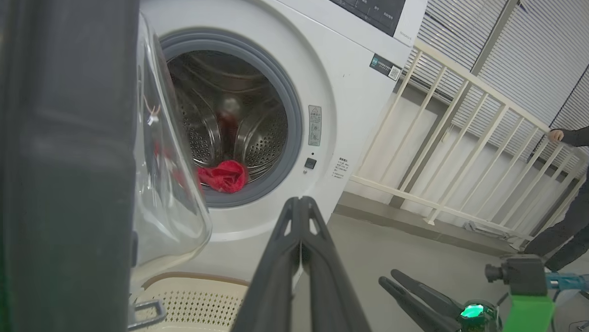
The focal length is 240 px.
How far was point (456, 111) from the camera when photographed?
4.963ft

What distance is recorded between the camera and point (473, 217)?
5.778ft

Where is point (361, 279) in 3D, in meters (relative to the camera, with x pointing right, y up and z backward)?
(0.295, -0.503, -1.011)

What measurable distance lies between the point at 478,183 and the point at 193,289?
6.396 ft

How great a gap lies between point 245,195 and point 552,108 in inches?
93.71

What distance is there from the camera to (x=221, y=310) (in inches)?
21.55

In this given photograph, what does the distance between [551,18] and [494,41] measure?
1.441 feet

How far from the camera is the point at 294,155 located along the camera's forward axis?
1.631 feet

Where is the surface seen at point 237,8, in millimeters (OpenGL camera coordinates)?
(-89, 247, -388)

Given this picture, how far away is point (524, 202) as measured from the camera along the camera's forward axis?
1.798 metres

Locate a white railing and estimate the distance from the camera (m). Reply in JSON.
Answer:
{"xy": [475, 141], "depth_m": 1.591}

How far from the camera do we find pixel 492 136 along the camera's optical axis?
1.578m

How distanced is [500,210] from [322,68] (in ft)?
7.096

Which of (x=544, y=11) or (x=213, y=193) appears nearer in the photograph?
(x=213, y=193)

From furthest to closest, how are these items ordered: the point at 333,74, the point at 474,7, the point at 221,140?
the point at 474,7 > the point at 221,140 > the point at 333,74

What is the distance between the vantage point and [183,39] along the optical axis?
1.311 ft

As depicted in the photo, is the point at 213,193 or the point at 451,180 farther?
the point at 451,180

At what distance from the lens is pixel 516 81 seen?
1579 millimetres

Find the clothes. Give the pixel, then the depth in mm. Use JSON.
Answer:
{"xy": [223, 175], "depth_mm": 554}
